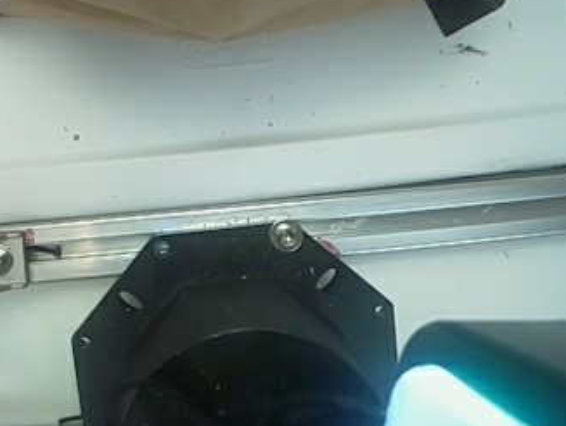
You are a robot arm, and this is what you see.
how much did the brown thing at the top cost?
i can't tell what it cost from a photo.
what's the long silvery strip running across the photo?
it's a metal rail, which looks like aluminium.
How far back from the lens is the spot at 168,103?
approximately 27.2 cm
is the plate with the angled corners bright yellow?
no, the plate with the angled corners is black.
